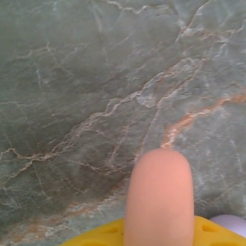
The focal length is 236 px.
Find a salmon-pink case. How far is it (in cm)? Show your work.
Position in the image: (159, 198)
Opposite edges: (125, 218), (194, 218)
Size in the image = 194 − 125 = 69 px
Real size ≈ 2.0 cm
Distance from the camera = focal length × real size ÷ size in the image = 236 × 2.0 ÷ 69 = 6.8 cm
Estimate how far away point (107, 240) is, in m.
0.072
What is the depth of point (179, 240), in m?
0.062
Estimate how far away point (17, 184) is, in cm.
10.0
